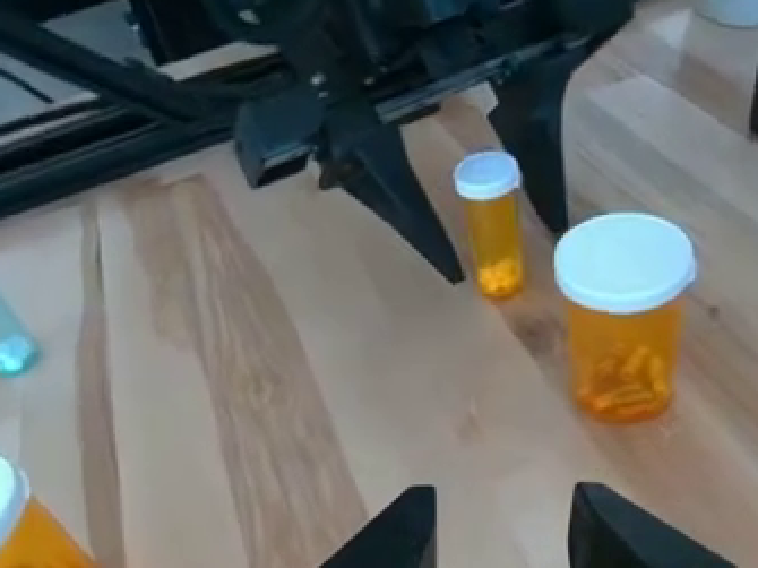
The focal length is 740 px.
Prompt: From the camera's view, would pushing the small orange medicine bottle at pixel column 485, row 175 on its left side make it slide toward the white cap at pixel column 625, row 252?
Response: yes

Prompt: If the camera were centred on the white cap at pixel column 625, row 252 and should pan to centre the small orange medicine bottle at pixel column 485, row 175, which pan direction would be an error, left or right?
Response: right

